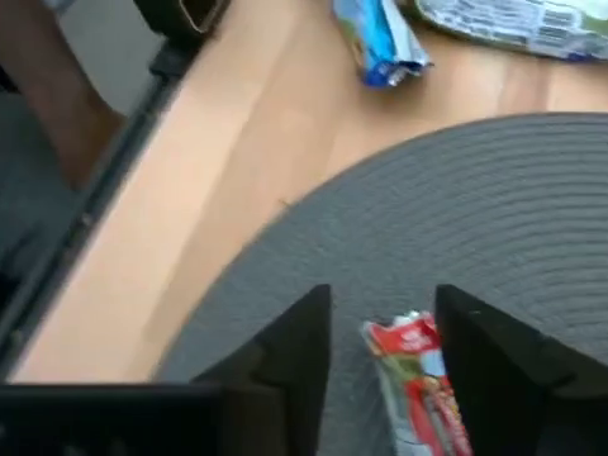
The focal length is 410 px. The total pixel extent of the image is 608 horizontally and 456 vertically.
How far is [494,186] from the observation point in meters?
0.17

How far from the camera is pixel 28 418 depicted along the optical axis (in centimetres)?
3.8

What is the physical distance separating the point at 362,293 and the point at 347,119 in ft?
0.28

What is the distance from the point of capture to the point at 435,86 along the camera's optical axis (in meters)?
0.20

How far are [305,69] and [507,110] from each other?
0.10 meters

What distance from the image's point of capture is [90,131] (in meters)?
0.43

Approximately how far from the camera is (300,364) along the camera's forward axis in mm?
66

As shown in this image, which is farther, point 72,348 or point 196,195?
point 196,195

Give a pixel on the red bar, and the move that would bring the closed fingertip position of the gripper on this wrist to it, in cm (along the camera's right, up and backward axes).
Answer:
(416, 374), offset (1.7, -3.1, -3.0)

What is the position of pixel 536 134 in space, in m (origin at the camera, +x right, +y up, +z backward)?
(0.103, 0.041, -0.172)

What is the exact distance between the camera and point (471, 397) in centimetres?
8.1

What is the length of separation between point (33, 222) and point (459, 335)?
21.79 inches

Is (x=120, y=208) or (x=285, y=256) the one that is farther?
(x=120, y=208)

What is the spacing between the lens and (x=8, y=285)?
0.56 metres

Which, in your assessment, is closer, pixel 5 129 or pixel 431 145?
pixel 431 145

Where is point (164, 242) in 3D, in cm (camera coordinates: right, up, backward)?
(-5.9, -0.6, -18.2)

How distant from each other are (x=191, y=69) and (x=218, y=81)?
0.02 meters

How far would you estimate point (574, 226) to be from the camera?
15.4 cm
